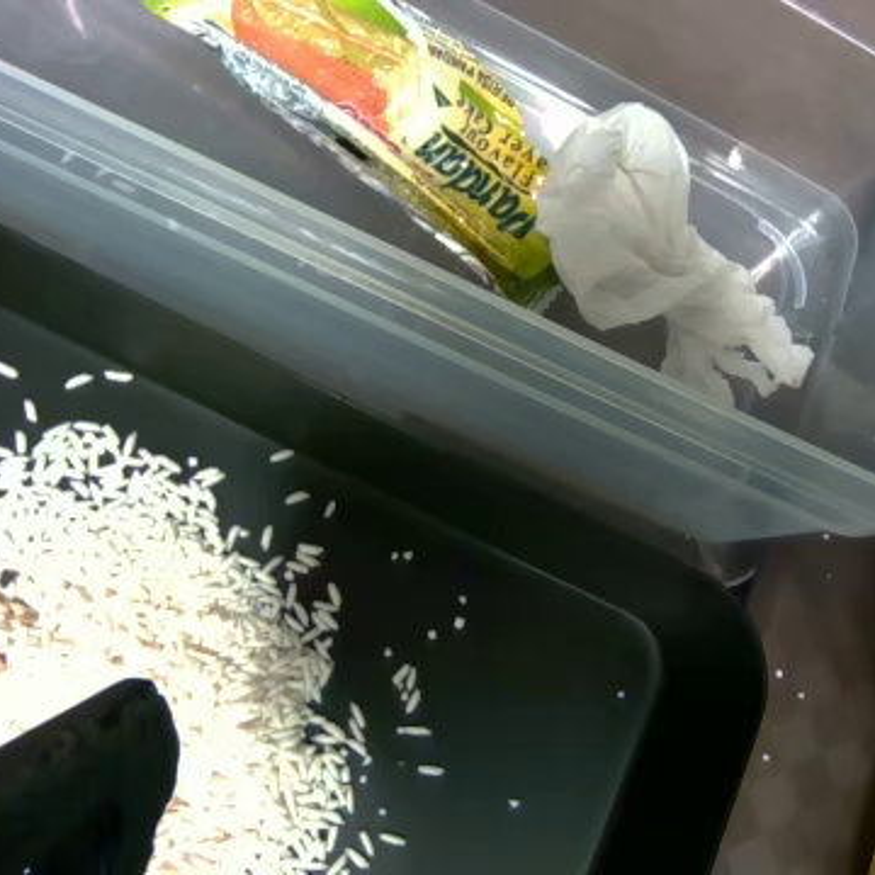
Input: closer to the fingers: the orange-and-green wrapper at [407, 110] or the white tissue at [662, 244]
[1] the orange-and-green wrapper
[2] the white tissue
Output: [2]
